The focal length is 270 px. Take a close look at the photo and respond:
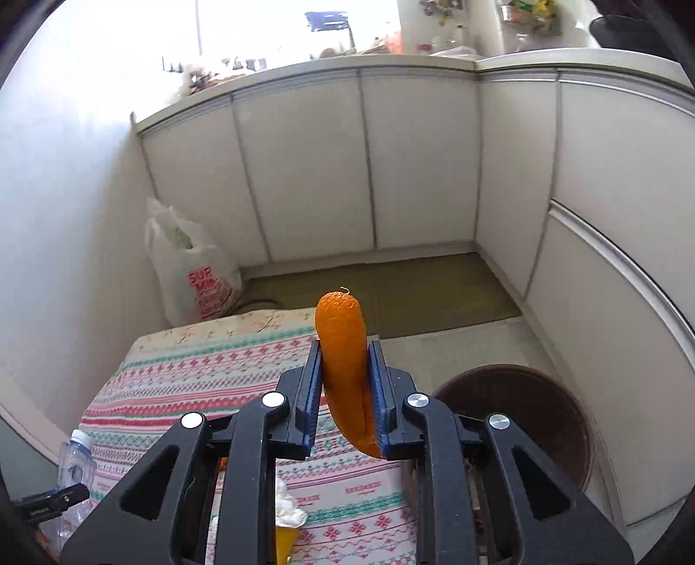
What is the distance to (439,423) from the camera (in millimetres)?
67

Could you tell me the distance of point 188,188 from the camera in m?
0.811

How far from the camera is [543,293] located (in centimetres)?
58.0

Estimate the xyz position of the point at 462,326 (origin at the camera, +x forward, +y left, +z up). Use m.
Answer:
(0.773, -0.356, -0.131)

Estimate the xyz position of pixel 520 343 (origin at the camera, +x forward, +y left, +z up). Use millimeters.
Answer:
(676, -524, -181)

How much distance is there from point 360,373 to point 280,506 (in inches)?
9.20

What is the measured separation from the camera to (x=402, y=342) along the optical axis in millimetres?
760

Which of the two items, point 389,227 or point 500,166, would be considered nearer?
point 500,166

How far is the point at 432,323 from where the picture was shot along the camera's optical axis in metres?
0.799

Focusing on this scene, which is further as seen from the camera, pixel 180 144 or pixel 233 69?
pixel 233 69

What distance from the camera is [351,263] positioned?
1.067 meters

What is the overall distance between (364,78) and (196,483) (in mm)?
916

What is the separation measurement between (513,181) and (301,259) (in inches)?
31.72

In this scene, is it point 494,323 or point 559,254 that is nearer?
point 559,254

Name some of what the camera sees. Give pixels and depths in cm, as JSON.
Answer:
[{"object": "tabletop", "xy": [182, 374], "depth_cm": 40.7}, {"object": "brown bin", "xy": [534, 417], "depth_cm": 30.8}]

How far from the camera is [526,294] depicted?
0.669 meters

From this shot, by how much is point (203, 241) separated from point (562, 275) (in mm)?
1081

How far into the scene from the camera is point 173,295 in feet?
2.616
